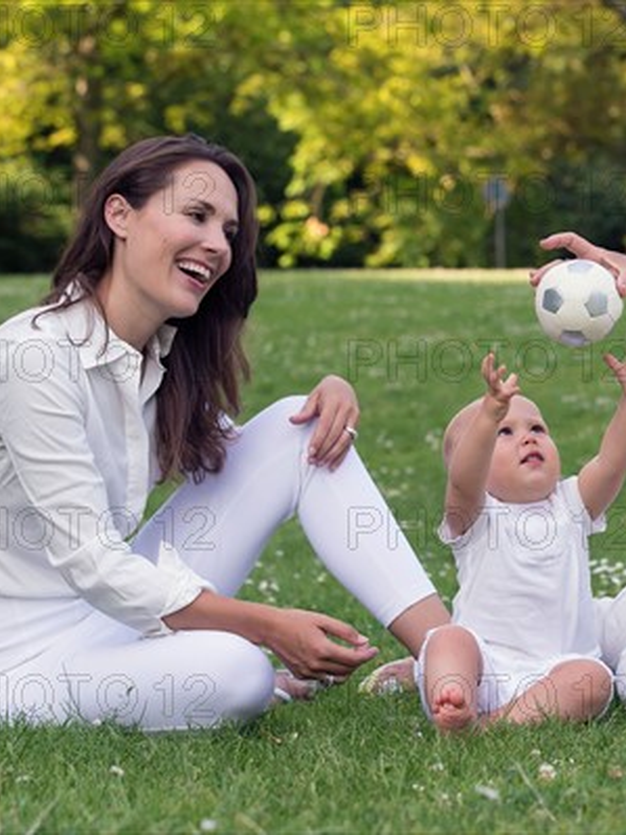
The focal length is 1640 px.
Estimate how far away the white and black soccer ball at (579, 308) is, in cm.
503.1
